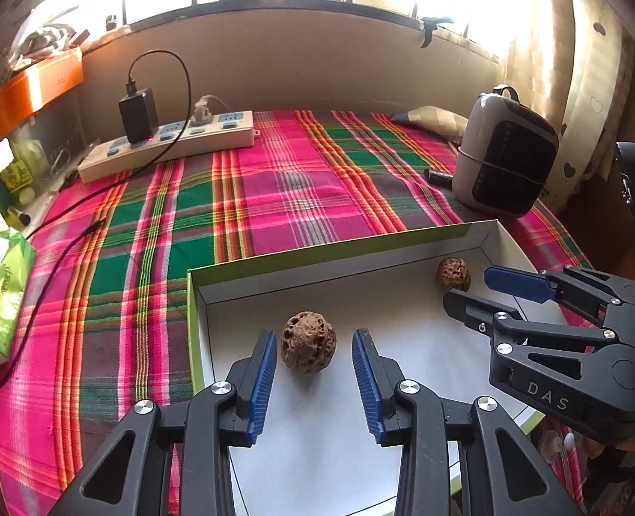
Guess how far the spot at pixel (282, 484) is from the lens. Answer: about 9.3 centimeters
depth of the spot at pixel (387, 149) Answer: about 32.9 centimeters
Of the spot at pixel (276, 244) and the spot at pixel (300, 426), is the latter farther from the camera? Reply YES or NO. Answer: NO
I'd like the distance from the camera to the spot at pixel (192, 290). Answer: about 13.0 centimeters
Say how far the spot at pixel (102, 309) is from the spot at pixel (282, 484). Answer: about 16.6 centimeters
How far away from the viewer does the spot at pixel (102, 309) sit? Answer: about 14.2 centimeters
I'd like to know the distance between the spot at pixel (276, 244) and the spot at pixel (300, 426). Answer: about 12.7 centimeters
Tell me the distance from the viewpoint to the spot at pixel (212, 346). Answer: about 13.8 centimeters
